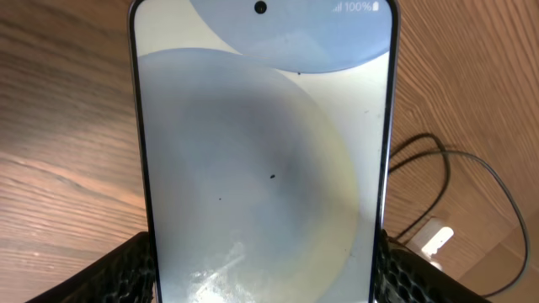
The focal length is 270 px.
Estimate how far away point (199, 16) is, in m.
0.075
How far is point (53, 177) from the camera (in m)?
0.194
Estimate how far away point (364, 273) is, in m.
0.089
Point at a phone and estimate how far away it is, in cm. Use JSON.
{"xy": [264, 74], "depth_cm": 7.8}
